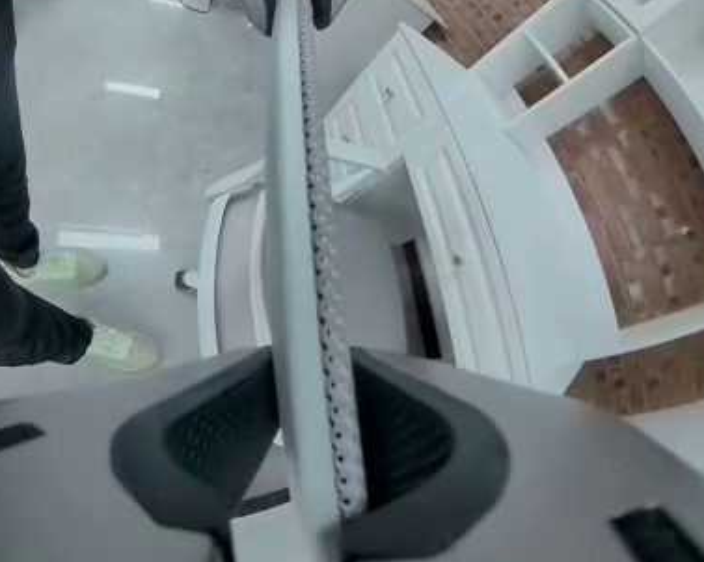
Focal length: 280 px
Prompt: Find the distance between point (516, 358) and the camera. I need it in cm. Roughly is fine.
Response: The depth is 48 centimetres.

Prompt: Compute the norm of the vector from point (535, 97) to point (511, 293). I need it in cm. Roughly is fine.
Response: I get 93 centimetres.

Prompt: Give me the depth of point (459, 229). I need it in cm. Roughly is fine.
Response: The camera is 55 centimetres from point (459, 229).

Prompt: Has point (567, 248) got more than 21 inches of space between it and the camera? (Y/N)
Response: Y

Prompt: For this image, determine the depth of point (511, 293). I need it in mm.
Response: Approximately 478 millimetres.

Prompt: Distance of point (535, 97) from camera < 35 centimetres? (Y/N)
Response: N

